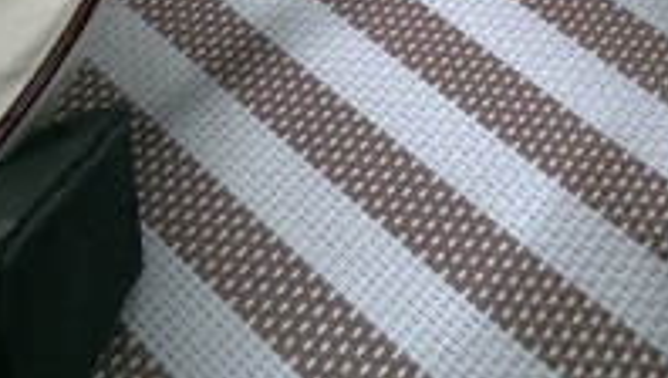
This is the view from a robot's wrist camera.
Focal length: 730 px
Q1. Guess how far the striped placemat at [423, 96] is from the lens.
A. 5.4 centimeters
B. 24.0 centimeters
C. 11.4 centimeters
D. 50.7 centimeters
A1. C

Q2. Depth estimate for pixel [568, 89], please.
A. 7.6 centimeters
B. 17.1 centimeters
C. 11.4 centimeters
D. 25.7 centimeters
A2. C

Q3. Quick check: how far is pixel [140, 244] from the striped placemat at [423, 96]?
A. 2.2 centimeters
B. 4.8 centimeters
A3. B

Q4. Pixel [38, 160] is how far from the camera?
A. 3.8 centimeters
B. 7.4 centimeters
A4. B

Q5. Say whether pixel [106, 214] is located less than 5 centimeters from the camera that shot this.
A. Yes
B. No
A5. B

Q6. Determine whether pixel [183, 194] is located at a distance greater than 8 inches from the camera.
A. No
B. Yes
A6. A

